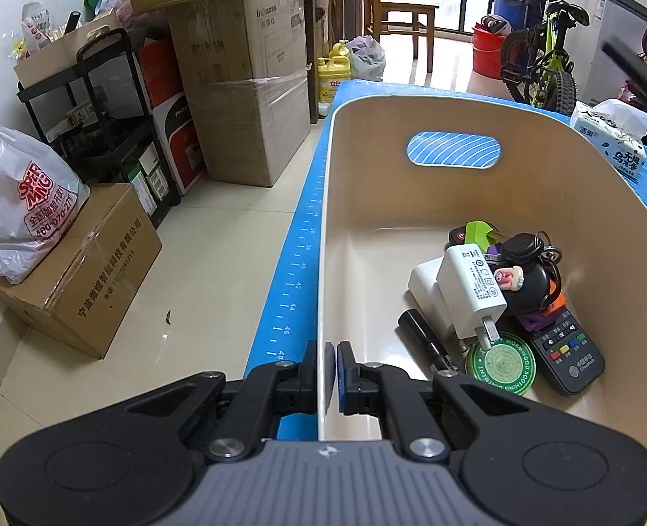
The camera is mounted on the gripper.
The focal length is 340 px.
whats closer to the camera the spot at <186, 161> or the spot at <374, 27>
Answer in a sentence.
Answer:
The nearer one is the spot at <186, 161>.
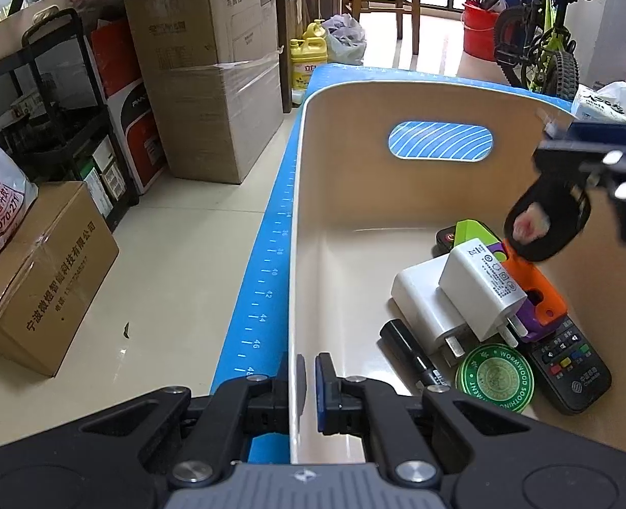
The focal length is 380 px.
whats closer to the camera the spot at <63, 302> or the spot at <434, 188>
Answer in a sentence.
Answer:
The nearer one is the spot at <434, 188>.
